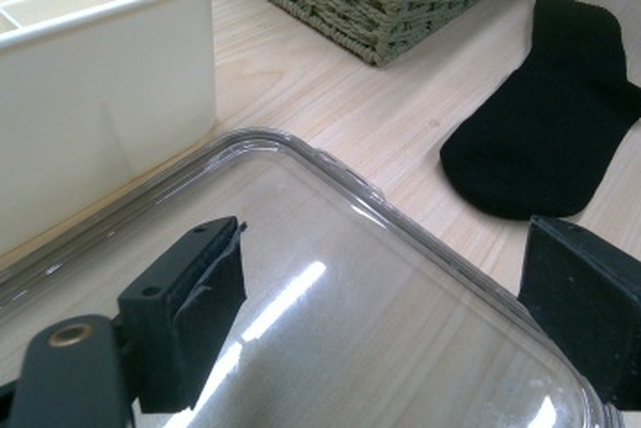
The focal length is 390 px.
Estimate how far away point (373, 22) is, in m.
0.223
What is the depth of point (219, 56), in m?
0.223
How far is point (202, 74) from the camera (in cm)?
15.6
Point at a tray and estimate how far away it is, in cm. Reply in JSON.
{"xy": [387, 205], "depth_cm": 18.1}
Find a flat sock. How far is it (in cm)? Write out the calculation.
Location: (556, 125)
Endpoints: (503, 84), (613, 155)
Apparent size = sqrt((613 - 503)^2 + (155 - 84)^2) = 131 px
True size: about 7.7 cm
Depth = focal length * true size / apparent size = 390 * 7.7 / 131 = 22.9 cm
